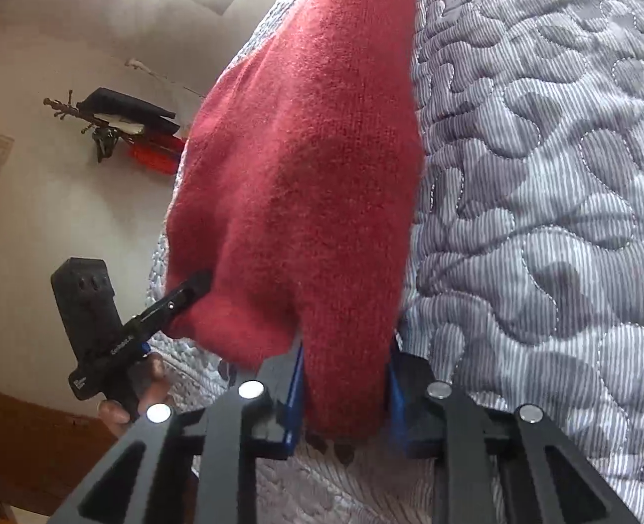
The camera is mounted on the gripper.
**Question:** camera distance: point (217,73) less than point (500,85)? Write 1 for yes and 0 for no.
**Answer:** 0

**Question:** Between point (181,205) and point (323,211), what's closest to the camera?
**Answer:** point (323,211)

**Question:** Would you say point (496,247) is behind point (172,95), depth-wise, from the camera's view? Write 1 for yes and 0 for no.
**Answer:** 0

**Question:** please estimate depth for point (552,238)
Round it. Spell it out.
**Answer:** eight centimetres

